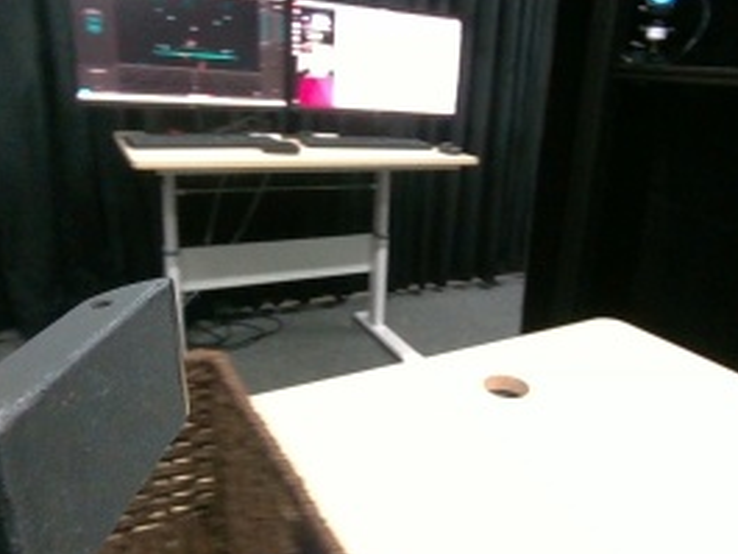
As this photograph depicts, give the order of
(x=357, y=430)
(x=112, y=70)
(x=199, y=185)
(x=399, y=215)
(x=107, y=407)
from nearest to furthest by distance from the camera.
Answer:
(x=107, y=407) < (x=357, y=430) < (x=112, y=70) < (x=199, y=185) < (x=399, y=215)

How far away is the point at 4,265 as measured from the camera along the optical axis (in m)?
2.09

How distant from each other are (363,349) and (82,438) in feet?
7.24

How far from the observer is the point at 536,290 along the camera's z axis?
1.88 meters

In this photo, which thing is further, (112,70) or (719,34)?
(112,70)

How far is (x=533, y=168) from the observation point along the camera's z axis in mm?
2902

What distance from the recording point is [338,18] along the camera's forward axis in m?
2.00

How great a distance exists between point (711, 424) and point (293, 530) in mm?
441

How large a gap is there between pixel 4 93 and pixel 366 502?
2.02m

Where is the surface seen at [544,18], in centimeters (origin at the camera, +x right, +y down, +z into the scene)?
(80.6, -118.9, 267.1)

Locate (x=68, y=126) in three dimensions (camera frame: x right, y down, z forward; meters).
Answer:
(-0.983, -0.497, 2.064)

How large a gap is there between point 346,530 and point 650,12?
1605 millimetres

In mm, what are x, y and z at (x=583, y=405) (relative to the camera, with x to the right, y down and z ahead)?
(204, 122, 561)

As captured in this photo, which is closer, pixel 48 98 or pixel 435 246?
pixel 48 98

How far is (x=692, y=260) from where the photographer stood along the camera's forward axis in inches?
62.99

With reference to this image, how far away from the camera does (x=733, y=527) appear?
1.331ft

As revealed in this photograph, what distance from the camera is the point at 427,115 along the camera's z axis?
2.29 meters

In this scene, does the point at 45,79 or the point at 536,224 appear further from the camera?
the point at 45,79

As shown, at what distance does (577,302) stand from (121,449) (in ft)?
6.03

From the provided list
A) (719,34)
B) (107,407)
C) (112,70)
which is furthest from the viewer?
(112,70)

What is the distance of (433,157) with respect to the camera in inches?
76.49

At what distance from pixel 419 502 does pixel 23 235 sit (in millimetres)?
2040

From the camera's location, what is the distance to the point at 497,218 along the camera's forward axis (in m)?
2.89
